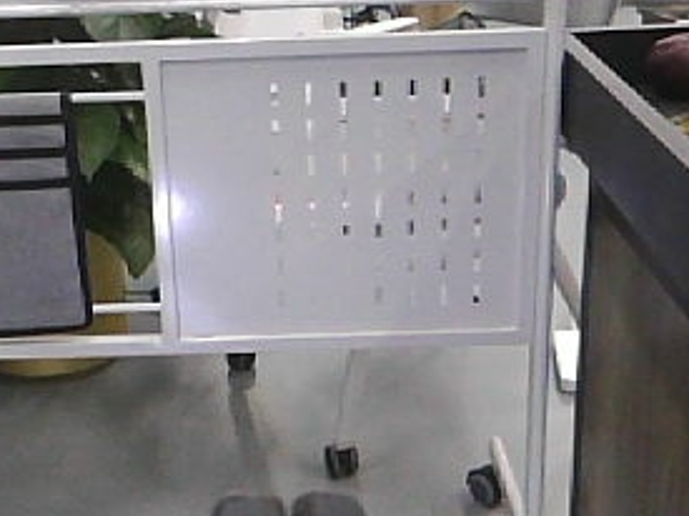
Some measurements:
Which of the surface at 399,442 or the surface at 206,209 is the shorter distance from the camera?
the surface at 206,209
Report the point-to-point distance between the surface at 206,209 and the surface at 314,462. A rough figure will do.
0.7 m
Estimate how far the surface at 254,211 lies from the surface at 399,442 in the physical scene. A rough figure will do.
0.8 m
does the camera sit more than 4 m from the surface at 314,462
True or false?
false
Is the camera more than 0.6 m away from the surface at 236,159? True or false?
true
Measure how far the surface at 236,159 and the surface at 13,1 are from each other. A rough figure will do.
0.3 m
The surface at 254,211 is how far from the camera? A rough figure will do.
1.5 m
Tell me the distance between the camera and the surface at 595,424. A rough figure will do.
1.5 m
